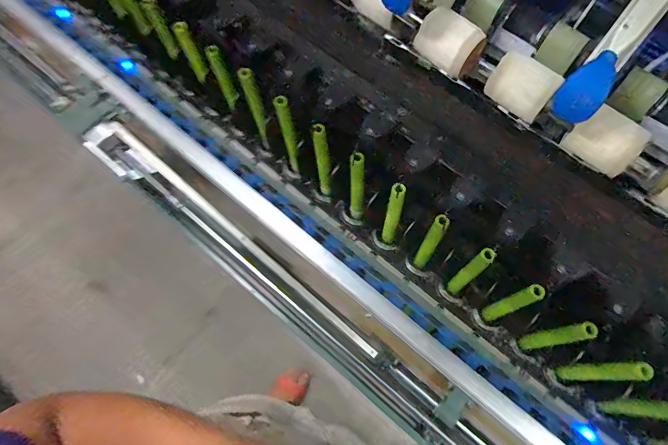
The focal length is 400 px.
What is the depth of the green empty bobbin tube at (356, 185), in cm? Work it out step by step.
Edges: (357, 151), (356, 219)
True span ≈ 10.2 cm
Span in the image = √((357 - 356)² + (219 - 151)²) = 68 px
Distance from the camera = focal length × true span / span in the image = 400 × 10.2 / 68 = 60.0 cm
